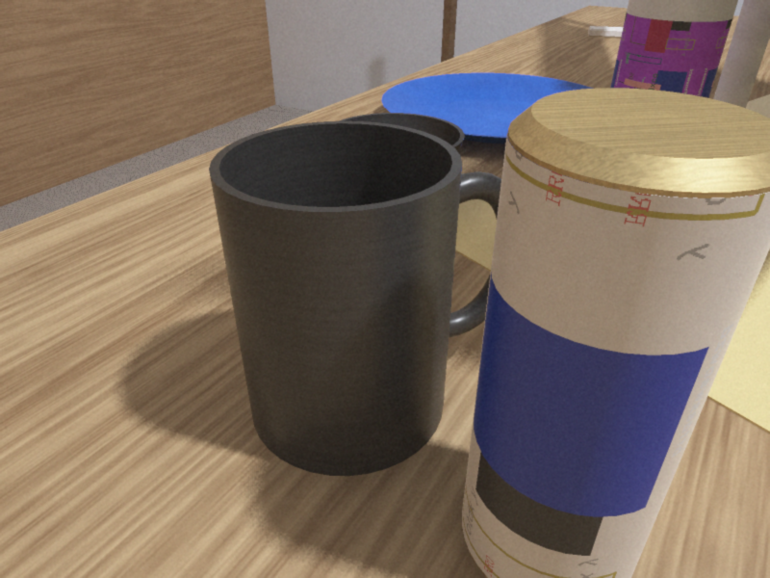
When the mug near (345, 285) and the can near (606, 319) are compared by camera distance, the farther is the mug.
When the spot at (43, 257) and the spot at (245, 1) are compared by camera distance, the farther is the spot at (245, 1).
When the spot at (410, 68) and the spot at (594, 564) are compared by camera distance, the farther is the spot at (410, 68).
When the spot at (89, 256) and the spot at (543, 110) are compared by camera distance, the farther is the spot at (89, 256).
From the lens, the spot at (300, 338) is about 17.1 centimetres away.
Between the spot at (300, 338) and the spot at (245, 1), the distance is 362.7 centimetres.
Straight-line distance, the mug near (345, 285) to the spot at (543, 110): 7.1 centimetres.
